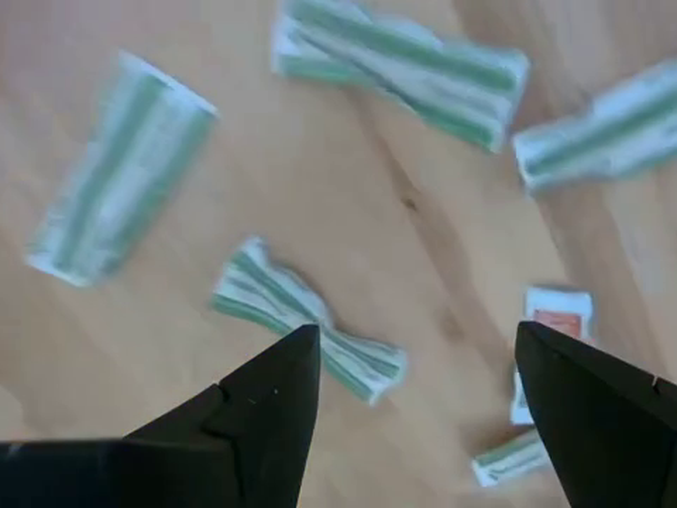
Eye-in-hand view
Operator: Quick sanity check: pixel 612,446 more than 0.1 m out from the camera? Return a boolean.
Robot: False
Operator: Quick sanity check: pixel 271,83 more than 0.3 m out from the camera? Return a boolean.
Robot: False
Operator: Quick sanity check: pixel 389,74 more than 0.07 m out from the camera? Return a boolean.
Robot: True
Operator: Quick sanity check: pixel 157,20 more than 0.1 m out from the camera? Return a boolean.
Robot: True
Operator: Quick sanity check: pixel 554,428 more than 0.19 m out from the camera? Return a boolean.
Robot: False
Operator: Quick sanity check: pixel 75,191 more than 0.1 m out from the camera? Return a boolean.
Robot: True
